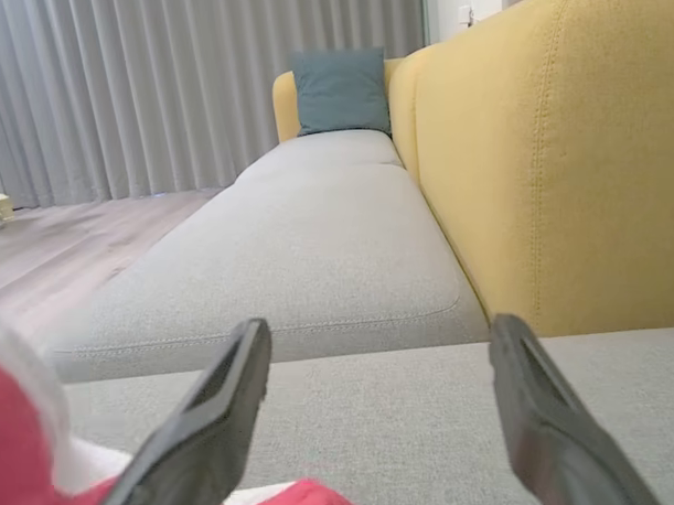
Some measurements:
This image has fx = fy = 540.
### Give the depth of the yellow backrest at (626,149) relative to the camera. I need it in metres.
0.495 meters.

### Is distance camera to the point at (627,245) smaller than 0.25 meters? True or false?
False.

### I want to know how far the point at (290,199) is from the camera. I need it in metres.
1.161 meters.

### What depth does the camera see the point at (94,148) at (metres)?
3.864 meters.

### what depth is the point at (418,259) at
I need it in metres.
0.757 meters.

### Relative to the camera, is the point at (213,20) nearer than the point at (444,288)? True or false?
False.

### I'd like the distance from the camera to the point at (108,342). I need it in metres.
0.652 meters.

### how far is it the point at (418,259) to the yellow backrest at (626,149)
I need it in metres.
0.322 meters.

